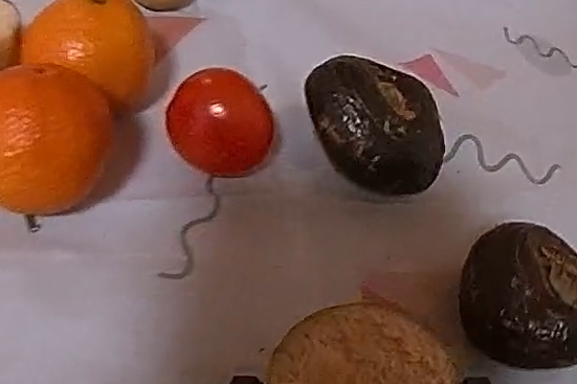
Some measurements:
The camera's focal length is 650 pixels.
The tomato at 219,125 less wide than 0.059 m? yep
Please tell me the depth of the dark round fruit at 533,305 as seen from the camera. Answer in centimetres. 15.7 cm
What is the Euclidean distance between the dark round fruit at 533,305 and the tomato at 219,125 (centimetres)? 9.3 cm
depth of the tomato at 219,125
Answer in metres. 0.166 m
